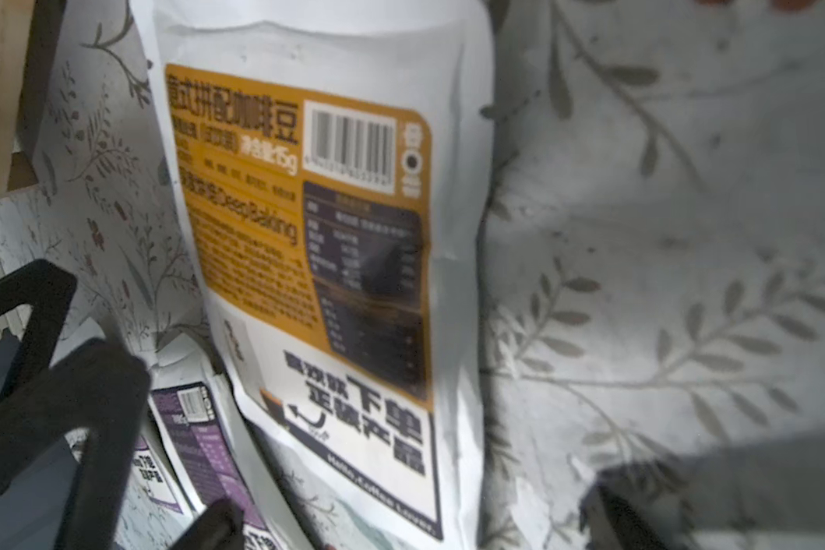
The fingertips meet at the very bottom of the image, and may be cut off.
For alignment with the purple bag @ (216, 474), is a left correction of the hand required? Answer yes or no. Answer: Yes.
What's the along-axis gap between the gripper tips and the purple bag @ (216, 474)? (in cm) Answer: 7.8 cm.
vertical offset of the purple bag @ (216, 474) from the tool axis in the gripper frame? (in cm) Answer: Down: 8.2 cm.
